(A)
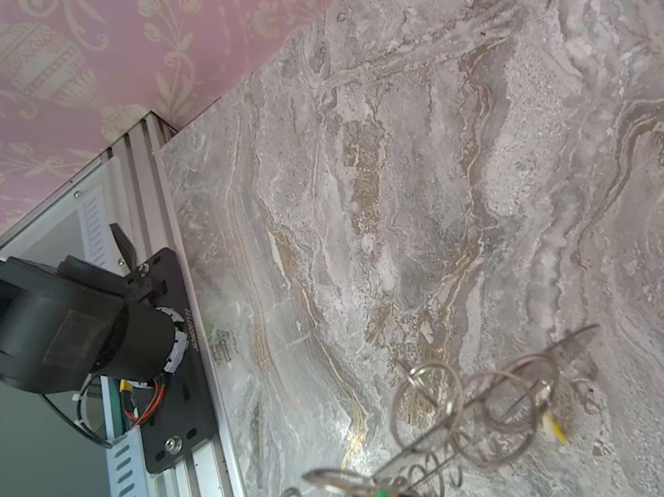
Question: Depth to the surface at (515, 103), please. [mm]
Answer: 357

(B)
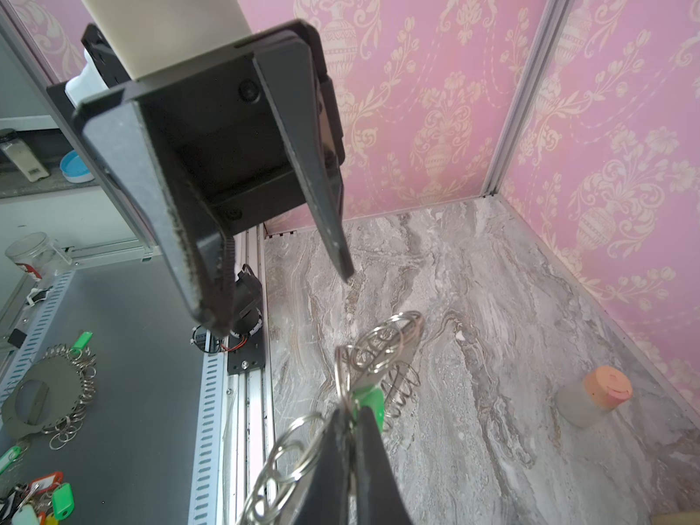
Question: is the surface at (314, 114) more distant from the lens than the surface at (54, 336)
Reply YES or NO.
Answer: NO.

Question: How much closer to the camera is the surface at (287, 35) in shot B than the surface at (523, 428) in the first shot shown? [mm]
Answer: 157

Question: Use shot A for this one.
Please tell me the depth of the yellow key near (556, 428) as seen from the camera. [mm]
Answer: 259

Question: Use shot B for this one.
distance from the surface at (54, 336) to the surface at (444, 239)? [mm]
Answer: 919

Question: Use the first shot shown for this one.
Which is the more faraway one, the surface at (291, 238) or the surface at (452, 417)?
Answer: surface at (291, 238)

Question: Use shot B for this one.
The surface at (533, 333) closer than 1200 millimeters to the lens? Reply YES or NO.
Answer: YES.

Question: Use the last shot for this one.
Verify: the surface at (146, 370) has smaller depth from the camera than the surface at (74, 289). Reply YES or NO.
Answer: YES.

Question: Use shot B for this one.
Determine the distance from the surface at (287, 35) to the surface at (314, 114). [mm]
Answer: 41

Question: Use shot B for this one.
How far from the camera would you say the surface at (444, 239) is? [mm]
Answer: 794

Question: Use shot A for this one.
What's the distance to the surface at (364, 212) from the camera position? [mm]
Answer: 391

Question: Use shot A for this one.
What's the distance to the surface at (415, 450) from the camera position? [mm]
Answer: 297

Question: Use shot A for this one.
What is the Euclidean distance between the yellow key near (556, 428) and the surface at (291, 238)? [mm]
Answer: 264

